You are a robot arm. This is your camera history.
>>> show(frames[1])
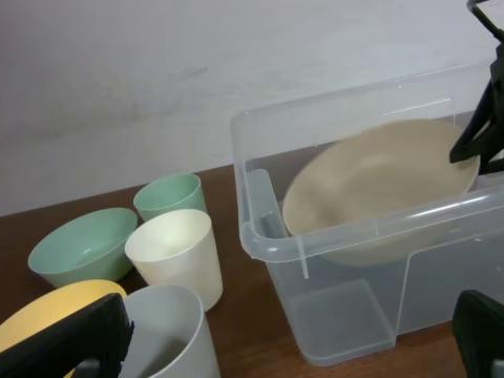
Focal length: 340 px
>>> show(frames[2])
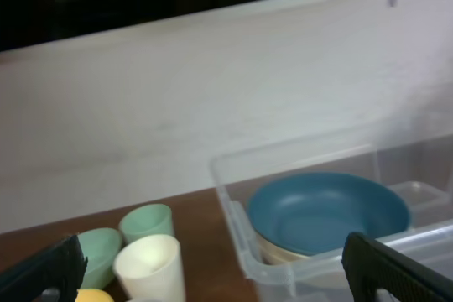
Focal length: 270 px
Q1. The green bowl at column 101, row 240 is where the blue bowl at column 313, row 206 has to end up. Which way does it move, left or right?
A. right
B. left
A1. B

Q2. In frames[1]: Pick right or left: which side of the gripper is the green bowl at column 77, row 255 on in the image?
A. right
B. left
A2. B

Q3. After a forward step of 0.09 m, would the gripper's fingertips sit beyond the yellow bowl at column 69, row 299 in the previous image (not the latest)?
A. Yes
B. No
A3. B

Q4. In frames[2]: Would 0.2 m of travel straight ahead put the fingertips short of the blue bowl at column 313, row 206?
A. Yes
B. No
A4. A

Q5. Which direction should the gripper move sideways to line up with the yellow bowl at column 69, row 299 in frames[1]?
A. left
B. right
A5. A

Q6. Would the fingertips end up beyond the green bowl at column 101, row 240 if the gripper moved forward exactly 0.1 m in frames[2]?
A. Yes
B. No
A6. B

